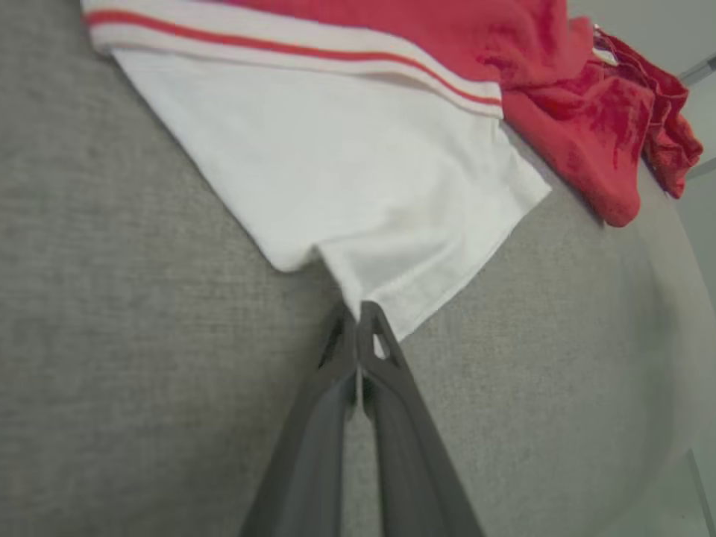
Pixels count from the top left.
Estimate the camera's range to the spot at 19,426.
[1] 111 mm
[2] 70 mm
2
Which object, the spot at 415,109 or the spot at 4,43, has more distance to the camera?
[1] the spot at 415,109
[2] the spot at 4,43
1
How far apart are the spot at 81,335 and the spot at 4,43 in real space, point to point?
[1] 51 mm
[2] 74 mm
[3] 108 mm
2
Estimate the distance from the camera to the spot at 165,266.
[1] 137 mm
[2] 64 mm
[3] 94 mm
3
